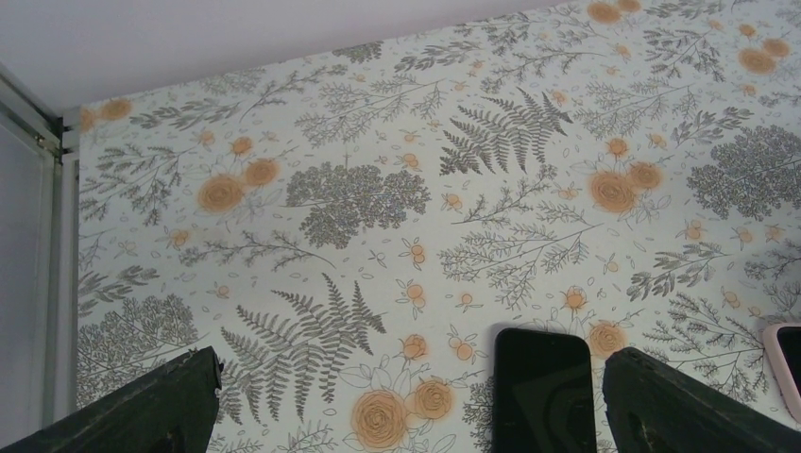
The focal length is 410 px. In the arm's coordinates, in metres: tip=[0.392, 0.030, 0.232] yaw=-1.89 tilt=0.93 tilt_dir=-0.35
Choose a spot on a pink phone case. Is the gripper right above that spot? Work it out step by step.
Pink phone case: at (776, 360)
Going straight down, the gripper lands at: (398, 420)
Error right in the image ≈ 0.291 m
Error up in the image ≈ 0.039 m
Image right, in the arm's axes = (cos(yaw), sin(yaw)) = (cos(-1.89), sin(-1.89)) = (-0.314, -0.949)
Image up, in the arm's axes = (-sin(yaw), cos(yaw)) = (0.949, -0.314)
Move = error right × image right + error up × image up = 0.291 × (-0.314, -0.949) + 0.039 × (0.949, -0.314) = (-0.054, -0.288) m
Target = tip + move = (0.392, 0.030) + (-0.054, -0.288) = (0.338, -0.258) m
Distance to move = √((-0.054)² + (-0.288)²) = 0.293 m
Lined up (within 0.02 m)? 0.293 ≥ 0.02, so no
